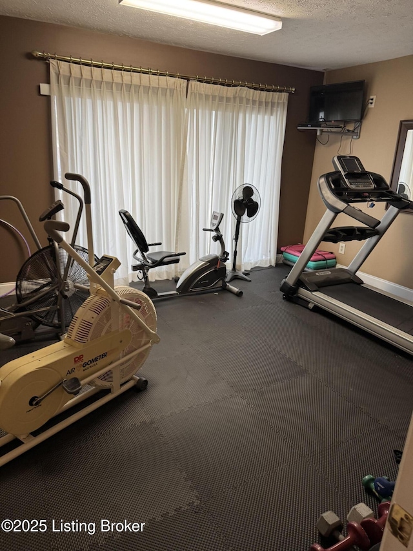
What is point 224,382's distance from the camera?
2627mm

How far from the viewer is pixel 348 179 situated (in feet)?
11.7

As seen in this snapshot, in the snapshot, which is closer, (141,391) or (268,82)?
(141,391)

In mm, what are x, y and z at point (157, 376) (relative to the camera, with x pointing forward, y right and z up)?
(2664, -345, -717)

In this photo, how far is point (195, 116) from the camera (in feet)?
13.9

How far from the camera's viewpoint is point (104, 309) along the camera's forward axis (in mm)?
2158

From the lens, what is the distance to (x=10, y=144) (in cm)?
351

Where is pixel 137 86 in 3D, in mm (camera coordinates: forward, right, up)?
(3865, -712, 1935)

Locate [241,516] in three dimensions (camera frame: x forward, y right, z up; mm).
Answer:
(1667, 156, -1066)

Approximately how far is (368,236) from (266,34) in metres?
2.17

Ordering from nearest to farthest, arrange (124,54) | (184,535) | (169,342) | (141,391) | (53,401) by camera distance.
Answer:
(184,535) < (53,401) < (141,391) < (169,342) < (124,54)

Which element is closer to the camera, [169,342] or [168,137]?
[169,342]

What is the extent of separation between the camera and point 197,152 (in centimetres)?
432

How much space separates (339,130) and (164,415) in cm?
404

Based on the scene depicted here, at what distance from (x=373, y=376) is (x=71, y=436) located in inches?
83.1

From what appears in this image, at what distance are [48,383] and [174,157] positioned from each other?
9.85 feet

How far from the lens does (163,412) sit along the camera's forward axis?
230cm

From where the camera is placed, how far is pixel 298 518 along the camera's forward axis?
5.48 ft

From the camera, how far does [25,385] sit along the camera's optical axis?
5.95ft

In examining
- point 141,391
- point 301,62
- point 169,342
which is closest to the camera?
point 141,391

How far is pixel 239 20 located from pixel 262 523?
3.38m

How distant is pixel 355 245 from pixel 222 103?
2399mm

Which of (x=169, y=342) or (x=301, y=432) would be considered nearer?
(x=301, y=432)
